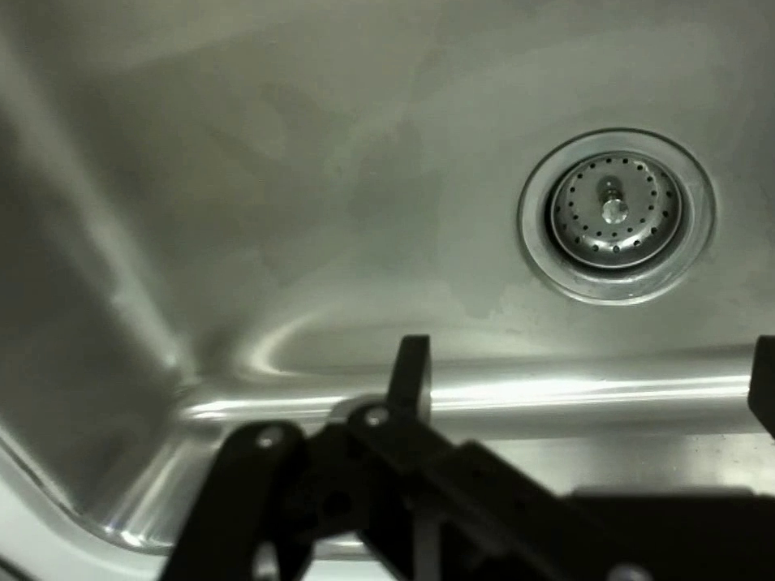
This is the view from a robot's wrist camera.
**Question:** Planning a pinch grasp on the drain @ [615, 200]: how wide is it?
**Answer:** ~0.114 m.

**Question:** Give me the depth of the drain @ [615, 200].
**Answer:** ~0.360 m.

